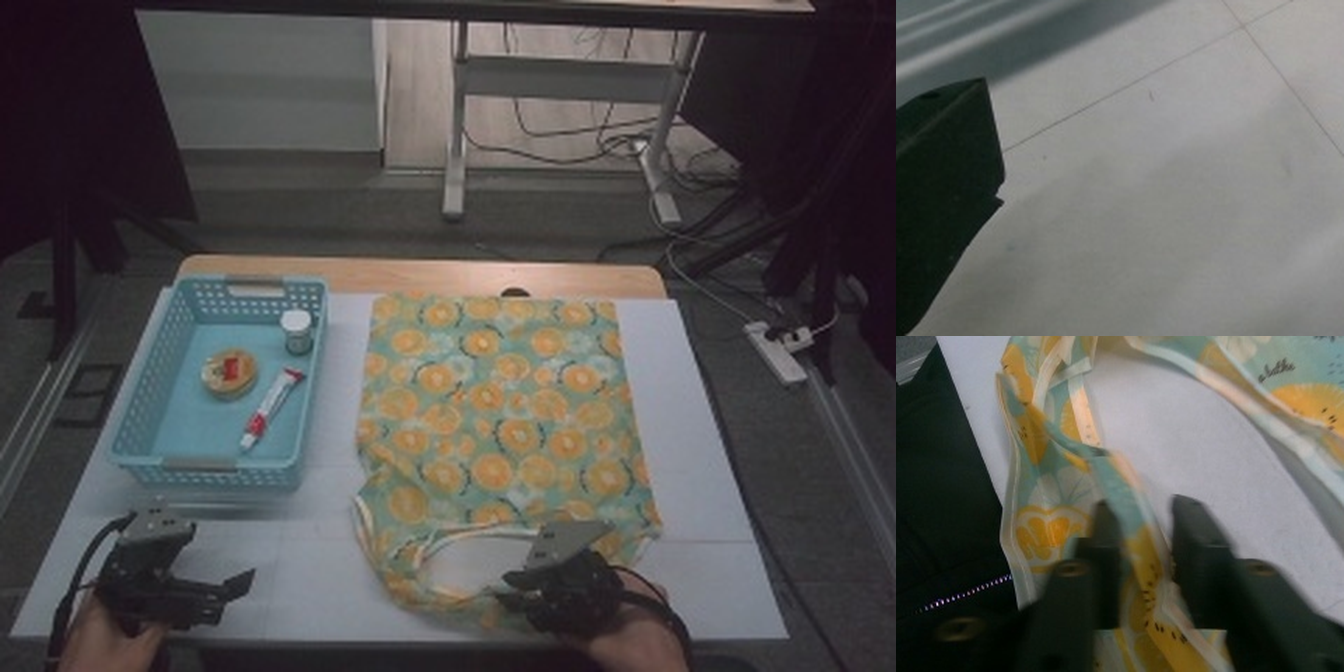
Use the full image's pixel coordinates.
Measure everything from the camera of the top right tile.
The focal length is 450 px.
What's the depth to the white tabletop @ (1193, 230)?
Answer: Around 12.6 cm
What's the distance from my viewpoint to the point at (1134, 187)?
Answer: Around 13.0 cm
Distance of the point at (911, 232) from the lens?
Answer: Around 7.2 cm
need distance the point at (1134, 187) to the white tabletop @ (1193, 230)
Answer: Around 2.1 cm
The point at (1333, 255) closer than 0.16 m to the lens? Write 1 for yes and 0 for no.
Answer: 1
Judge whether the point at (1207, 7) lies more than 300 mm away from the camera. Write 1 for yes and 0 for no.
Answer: 0
